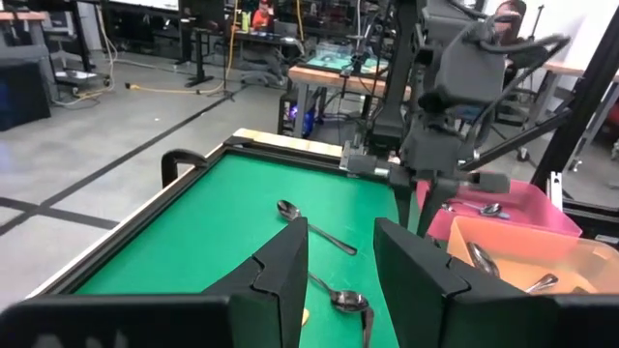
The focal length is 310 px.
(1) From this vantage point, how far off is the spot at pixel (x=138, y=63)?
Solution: 4.87m
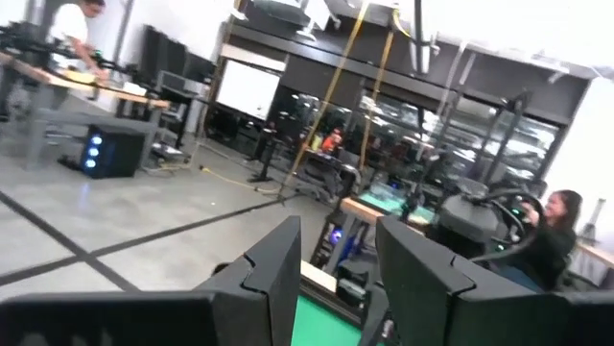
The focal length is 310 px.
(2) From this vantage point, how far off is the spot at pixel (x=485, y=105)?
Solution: 4.58m
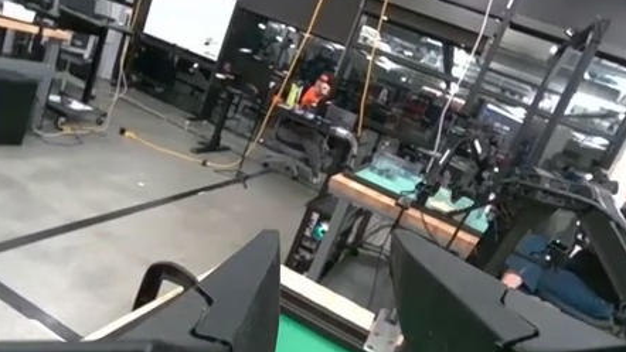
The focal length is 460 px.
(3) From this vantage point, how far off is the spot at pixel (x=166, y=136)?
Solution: 4.66m
